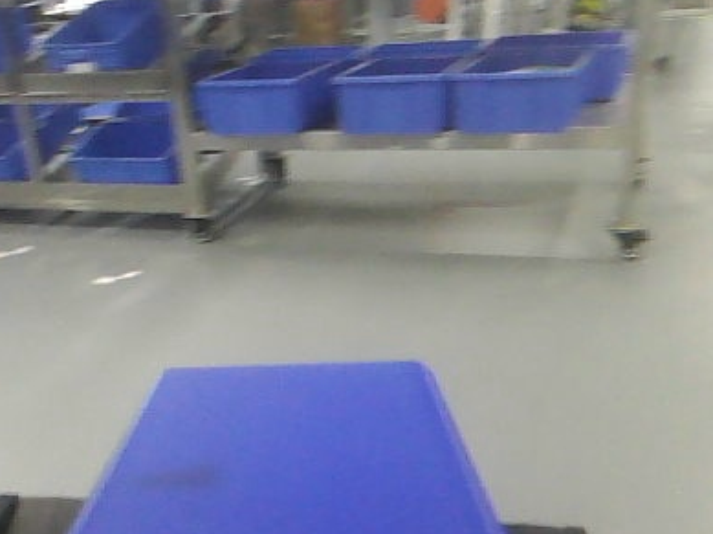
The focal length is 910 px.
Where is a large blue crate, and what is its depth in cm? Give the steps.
Pixel: (394, 98)
Opposite edges: (338, 95), (448, 95)
Size in the image = 448 − 338 = 110 px
Real size ≈ 32.5 cm
Depth = focal length × real size / size in the image = 910 × 32.5 / 110 = 268.9 cm
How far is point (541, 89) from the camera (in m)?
2.470
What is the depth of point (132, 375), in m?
2.372
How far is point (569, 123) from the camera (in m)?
2.495
